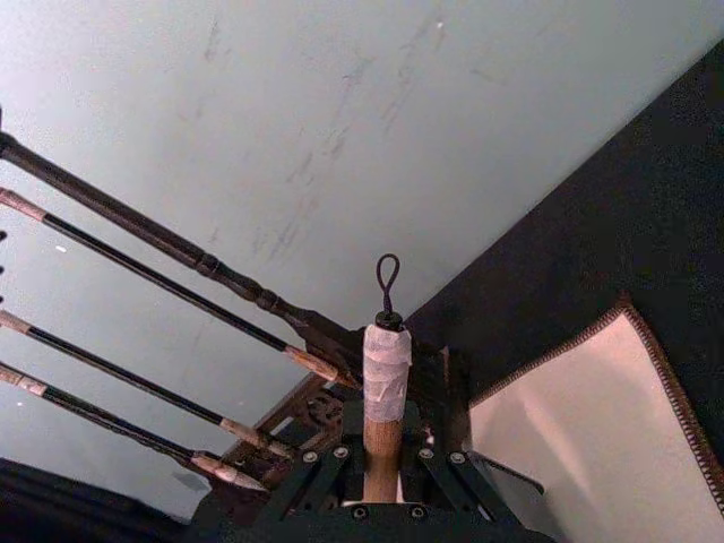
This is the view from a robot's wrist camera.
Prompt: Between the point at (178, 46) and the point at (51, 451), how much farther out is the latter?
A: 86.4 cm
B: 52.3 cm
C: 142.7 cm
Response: B

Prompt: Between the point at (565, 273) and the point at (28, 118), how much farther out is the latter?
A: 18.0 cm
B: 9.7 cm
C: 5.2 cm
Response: B

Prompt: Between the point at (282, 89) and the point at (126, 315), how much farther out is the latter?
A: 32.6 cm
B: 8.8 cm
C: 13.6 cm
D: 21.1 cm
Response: D

